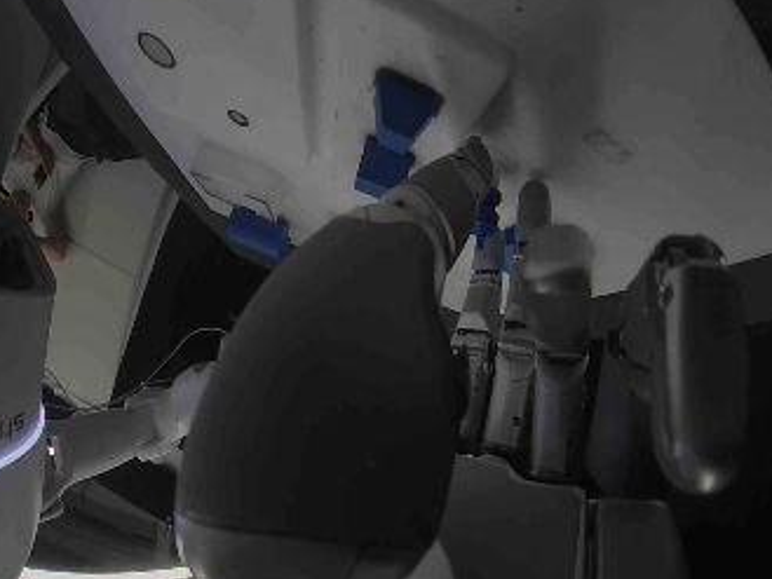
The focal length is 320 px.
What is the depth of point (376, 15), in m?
0.081
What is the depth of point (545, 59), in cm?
8.7
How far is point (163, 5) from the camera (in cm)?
8.6
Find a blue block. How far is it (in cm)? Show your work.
Position in the image: (402, 111)
Edges: (375, 102), (425, 127)
Apparent span = sqrt((425 - 375)^2 + (127 - 102)^2) = 56 px
Real span: about 1.8 cm
Distance from the camera = focal length * real span / apparent span = 320 * 1.8 / 56 = 10.3 cm
